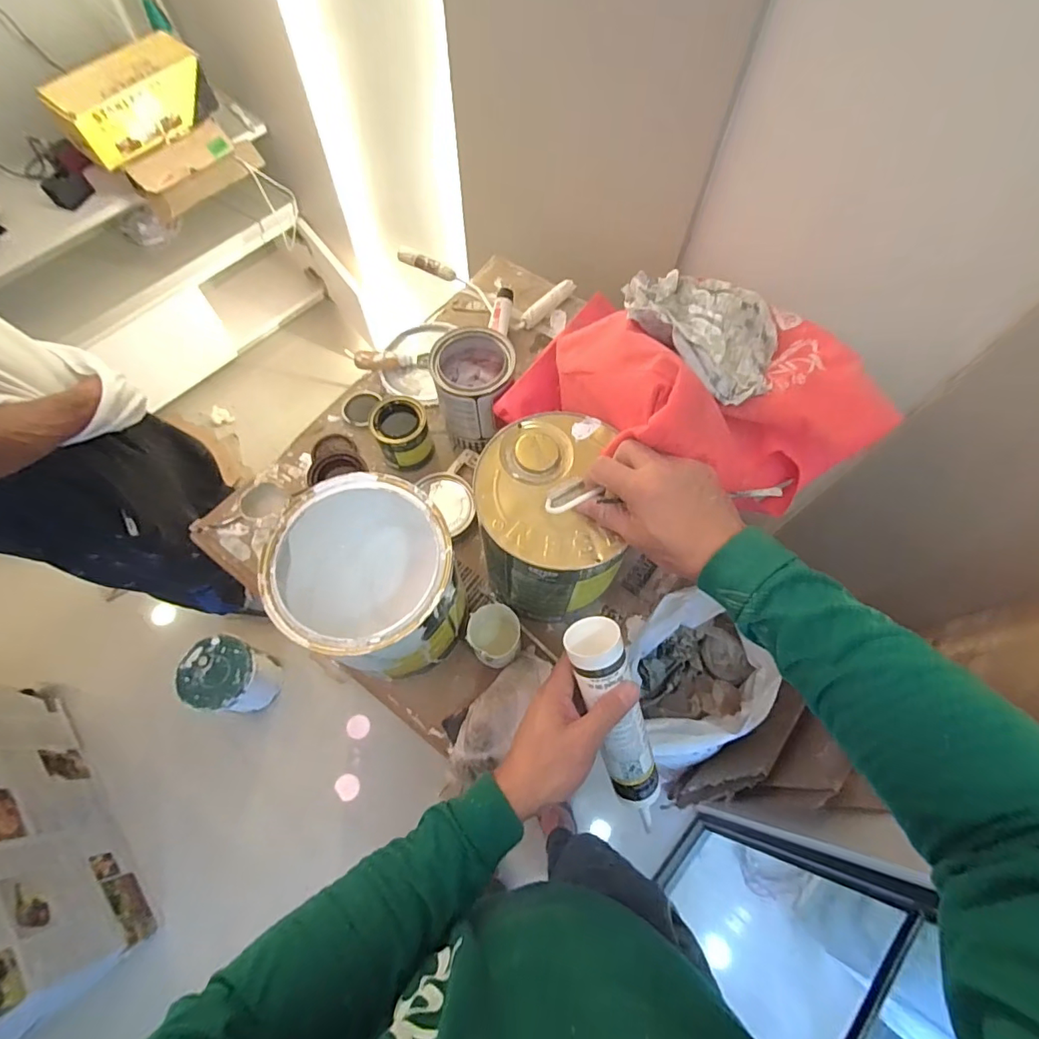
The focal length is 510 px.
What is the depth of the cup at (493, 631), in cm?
57.5
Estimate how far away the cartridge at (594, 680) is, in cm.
48.1
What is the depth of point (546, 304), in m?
0.81
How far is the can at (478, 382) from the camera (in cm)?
68.5
